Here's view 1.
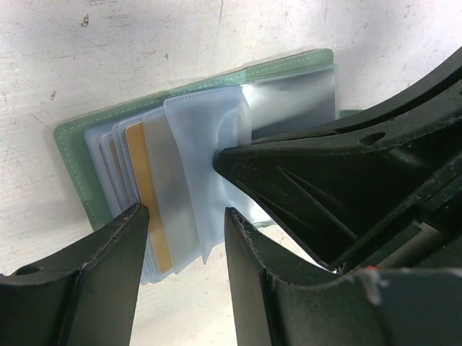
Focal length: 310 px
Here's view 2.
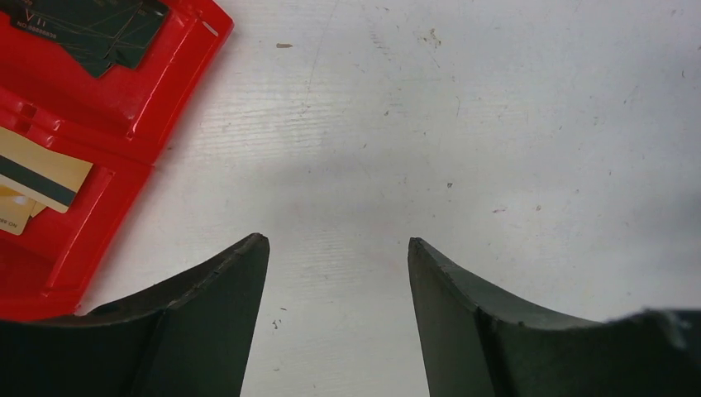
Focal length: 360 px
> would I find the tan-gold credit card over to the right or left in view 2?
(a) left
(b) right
(a)
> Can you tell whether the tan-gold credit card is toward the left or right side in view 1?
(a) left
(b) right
(a)
